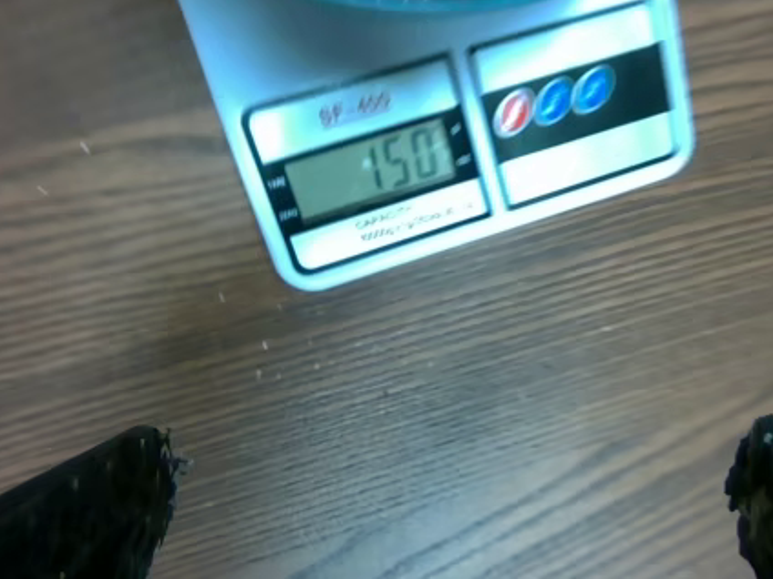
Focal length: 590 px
What distance separates the small white scale located at (x=422, y=179) from the camera? A rough figure will do. Tell me briefly. Answer: The small white scale located at (x=422, y=179) sits about 20 centimeters away.
In the photo, does the small white scale located at (x=422, y=179) appear to the left of the hand? Answer: yes
